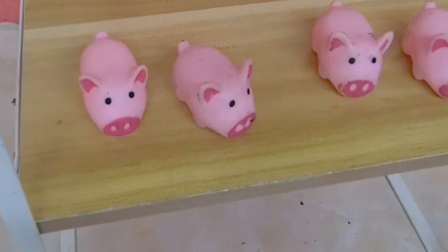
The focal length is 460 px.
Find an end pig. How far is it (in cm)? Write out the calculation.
Location: (112, 78)
Endpoints: (110, 135), (115, 40)
Size in the image = sqrt((115 - 110)^2 + (135 - 40)^2) = 95 px
True size ≈ 4.4 cm
Distance from the camera = focal length * true size / size in the image = 460 * 4.4 / 95 = 21.3 cm
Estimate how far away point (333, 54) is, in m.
0.23
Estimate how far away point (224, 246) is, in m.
0.36
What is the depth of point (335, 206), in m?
0.38
